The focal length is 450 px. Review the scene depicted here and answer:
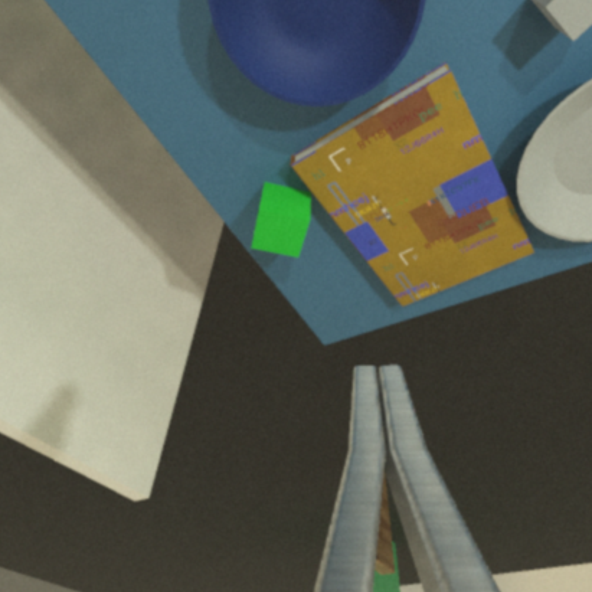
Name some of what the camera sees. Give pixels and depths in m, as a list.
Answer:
- book (416, 189): 0.344 m

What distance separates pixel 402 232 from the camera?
1.232 feet

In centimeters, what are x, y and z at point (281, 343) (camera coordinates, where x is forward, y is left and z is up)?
(177.7, 5.3, -18.0)

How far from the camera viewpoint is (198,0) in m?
0.271

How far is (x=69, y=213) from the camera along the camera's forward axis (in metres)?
0.540

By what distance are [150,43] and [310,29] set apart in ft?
0.351

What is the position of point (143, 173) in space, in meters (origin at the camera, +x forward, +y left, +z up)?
(0.690, 0.233, 0.188)

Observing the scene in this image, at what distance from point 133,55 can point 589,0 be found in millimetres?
282

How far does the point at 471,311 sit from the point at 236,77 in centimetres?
147.6

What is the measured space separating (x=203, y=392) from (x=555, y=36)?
76.91 inches

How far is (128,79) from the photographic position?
0.309 metres

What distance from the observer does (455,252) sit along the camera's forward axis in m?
0.389

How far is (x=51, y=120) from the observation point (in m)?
0.556

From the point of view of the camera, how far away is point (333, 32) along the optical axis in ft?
0.905

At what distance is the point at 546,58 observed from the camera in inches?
11.15
